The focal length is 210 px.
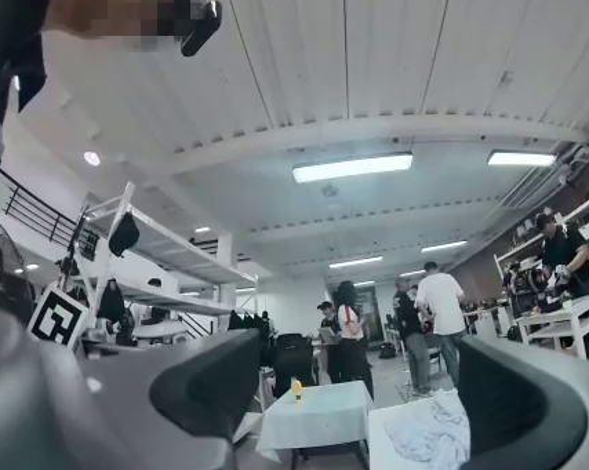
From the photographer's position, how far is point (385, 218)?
327.7 cm

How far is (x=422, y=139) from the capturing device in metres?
1.869

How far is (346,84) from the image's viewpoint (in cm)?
146.9

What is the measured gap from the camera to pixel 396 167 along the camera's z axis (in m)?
1.804

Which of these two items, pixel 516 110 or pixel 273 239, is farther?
pixel 273 239

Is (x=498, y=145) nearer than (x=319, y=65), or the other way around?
(x=319, y=65)

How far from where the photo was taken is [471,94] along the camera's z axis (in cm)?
126.2

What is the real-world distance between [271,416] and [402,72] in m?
2.645

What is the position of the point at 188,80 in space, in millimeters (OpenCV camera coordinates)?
(-953, -1238, 1489)

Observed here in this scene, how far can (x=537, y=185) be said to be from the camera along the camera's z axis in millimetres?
1917

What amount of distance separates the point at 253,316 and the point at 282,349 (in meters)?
0.654

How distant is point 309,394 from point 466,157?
3.158m

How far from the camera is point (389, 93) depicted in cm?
147.4

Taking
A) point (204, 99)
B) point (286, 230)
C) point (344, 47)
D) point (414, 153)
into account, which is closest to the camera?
point (344, 47)

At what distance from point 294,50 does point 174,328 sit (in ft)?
7.437

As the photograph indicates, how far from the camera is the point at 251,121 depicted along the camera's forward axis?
1.884m

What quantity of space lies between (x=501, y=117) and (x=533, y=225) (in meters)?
2.470

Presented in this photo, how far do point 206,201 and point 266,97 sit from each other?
67.78 inches

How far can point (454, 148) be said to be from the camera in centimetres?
189.5

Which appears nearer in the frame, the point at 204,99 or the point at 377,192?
the point at 204,99

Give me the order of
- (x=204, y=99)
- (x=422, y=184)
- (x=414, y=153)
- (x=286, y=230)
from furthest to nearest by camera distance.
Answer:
(x=286, y=230), (x=422, y=184), (x=414, y=153), (x=204, y=99)

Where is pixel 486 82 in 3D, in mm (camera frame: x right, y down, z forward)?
(1650, -1472, 1099)

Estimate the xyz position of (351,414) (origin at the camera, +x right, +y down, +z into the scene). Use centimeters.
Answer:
(25.2, 102.3, 93.6)
